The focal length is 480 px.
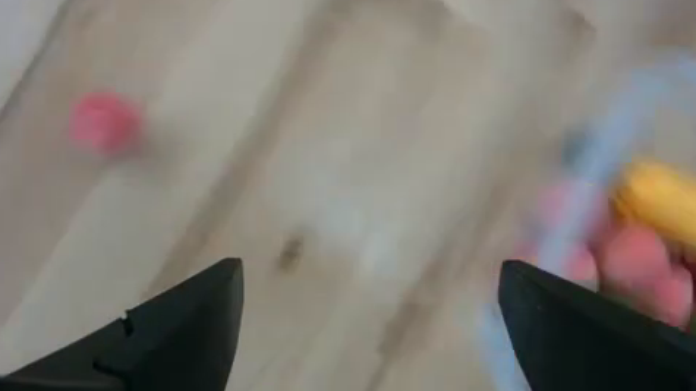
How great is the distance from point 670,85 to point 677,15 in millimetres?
43

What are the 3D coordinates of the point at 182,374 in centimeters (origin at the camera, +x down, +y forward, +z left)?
(2.7, 7.1, 2.5)

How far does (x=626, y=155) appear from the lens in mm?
270

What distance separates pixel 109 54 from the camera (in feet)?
0.70

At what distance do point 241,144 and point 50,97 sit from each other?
8.6 cm

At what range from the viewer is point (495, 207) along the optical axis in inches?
9.92

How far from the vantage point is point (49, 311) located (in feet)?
0.66

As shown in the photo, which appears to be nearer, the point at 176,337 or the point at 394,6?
the point at 176,337

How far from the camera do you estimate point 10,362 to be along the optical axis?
0.648ft

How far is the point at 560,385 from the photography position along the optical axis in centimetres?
8.5

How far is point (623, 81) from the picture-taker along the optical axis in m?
0.27

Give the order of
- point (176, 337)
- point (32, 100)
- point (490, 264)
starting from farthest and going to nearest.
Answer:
point (490, 264)
point (32, 100)
point (176, 337)

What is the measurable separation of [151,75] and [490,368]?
22.1 cm

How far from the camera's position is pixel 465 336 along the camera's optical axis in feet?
0.80

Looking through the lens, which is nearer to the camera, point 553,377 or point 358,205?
point 553,377

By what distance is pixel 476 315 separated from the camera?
246mm

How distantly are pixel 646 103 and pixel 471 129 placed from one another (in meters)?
0.11

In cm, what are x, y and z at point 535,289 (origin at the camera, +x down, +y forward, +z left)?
(1.8, 9.3, -3.6)

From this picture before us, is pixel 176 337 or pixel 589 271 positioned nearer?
pixel 176 337

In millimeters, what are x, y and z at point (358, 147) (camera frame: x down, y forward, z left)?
(-24, 237, -5)

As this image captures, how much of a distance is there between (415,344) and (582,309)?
168 mm

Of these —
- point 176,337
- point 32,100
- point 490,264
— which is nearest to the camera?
point 176,337

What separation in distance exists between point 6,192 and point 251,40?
0.13 m
